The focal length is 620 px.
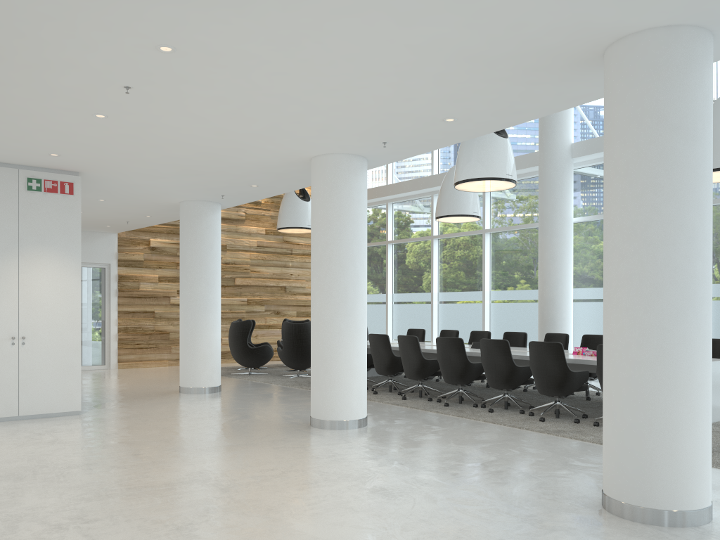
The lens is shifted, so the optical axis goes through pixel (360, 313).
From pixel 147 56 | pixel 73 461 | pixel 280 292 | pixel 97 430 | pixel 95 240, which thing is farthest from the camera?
pixel 280 292

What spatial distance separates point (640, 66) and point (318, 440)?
14.4ft

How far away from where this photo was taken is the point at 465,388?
35.0 ft

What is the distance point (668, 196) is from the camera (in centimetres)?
386

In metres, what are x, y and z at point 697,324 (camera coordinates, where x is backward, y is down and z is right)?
(-3.87, 0.07, 2.10)

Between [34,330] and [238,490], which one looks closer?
[238,490]

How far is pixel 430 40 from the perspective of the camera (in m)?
4.07

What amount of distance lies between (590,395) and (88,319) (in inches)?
419

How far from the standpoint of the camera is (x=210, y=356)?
10.1 m

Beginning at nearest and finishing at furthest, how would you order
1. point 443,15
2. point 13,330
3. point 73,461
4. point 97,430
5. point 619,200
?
1. point 443,15
2. point 619,200
3. point 73,461
4. point 97,430
5. point 13,330

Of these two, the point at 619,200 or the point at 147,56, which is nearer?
the point at 619,200

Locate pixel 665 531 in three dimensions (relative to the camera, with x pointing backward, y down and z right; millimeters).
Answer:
(-3785, 1323, 1855)

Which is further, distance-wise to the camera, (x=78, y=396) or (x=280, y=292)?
(x=280, y=292)

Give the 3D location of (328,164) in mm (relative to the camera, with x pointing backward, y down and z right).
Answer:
(-7005, -1674, -359)

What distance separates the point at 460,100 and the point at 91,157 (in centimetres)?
442

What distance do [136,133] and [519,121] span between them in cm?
375

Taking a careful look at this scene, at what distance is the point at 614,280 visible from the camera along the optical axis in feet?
13.4

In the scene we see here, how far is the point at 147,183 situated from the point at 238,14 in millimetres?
5403

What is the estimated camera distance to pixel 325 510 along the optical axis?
4.16 meters

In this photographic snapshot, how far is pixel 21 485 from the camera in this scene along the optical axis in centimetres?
475

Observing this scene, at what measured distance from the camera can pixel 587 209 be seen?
12.4 metres

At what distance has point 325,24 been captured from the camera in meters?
3.84

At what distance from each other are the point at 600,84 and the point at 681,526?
10.7 feet
